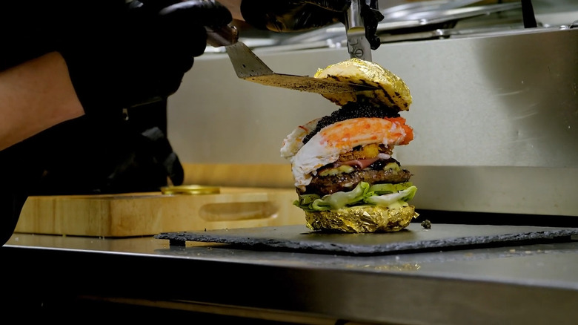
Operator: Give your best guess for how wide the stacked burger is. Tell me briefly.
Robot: roughly 0.127 metres
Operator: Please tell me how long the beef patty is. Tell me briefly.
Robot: About 0.110 metres, I think.
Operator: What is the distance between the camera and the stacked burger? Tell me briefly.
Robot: Around 1.085 metres.
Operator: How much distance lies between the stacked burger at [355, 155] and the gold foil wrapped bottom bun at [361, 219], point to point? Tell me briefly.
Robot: 0.064 metres
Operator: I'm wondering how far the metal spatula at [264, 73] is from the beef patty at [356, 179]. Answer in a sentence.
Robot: That's roughly 0.134 metres.
